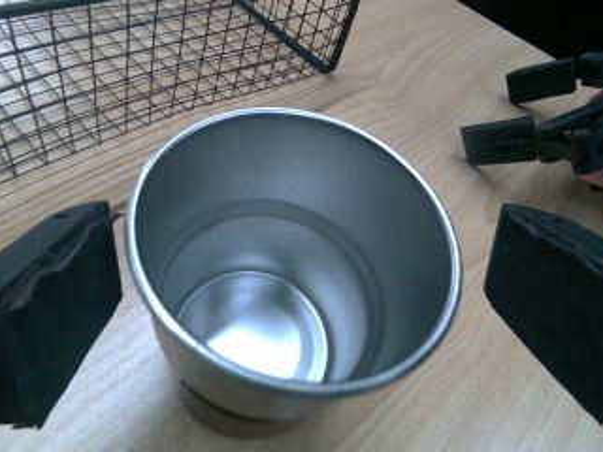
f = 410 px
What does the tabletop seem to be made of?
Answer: Light-coloured wood
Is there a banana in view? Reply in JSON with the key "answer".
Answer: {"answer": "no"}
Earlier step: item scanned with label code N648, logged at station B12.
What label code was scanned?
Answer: N648
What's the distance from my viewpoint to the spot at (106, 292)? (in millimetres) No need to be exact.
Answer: 85
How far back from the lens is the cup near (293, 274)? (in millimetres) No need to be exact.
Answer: 159
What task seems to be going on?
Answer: The gripper seems to be about to grasp the metal cup on the table.
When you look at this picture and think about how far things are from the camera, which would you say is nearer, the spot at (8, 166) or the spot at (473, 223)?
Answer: spot at (8, 166)
